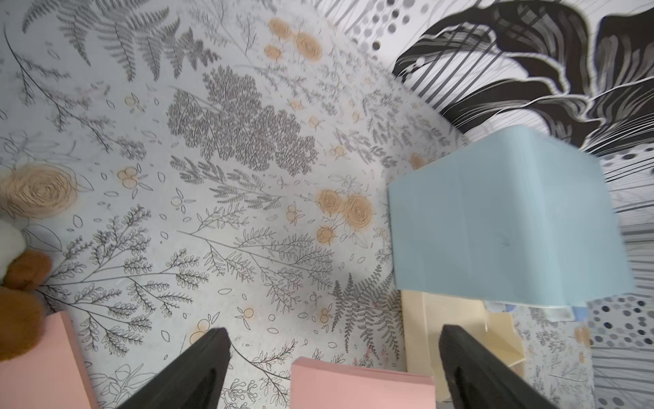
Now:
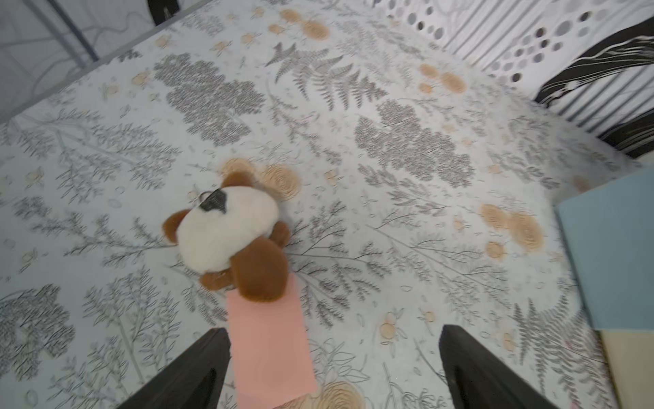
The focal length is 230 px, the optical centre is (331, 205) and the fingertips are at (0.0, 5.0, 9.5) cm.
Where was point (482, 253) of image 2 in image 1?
[312, 240]
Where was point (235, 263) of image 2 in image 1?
out of view
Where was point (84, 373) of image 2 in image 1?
out of view
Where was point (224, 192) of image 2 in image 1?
out of view
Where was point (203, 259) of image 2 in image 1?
out of view
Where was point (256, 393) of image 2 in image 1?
out of view
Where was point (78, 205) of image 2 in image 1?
out of view
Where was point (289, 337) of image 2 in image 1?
[54, 385]
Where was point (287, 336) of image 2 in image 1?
[51, 385]
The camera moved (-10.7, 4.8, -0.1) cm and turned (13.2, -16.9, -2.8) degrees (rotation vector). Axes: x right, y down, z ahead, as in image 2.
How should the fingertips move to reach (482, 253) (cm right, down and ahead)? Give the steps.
In image 1: (312, 240)
Lens distortion: small
With the camera's turn undone = (312, 240) rotated by (-13.2, 16.9, 2.8) degrees = (379, 300)
Parallax in x = 379 − 482 = -103 px
Pixels from centre = 379 − 331 = 48 px
Depth = (focal length × move right − pixels from centre × move ahead) ÷ parallax = (230 × (-10.7) − 48 × (-0.1)) ÷ (-103) = (-2461 − (-4.8)) ÷ (-103) = -2456.2 ÷ (-103) = 23.8 cm
Right of the camera ≈ 15.6 cm
Down from the camera ≈ 4.6 cm
Offset = (right, down, depth) − fingertips = (15.6, 4.6, 23.8) − (0.0, 5.0, 9.5) = (15.6, -0.4, 14.3) cm
Would closing now pinch that exact spot? no
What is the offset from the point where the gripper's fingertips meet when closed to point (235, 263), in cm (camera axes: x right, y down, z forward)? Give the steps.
In image 1: out of view, so can't triangulate
Depth by eye ≈ 15.9 cm
Right of the camera ≈ -6.6 cm
Down from the camera ≈ 3.8 cm
Offset = (right, down, depth) − fingertips = (-6.6, 3.8, 15.9) − (0.0, 5.0, 9.5) = (-6.6, -1.2, 6.4) cm
Would closing now pinch that exact spot? no
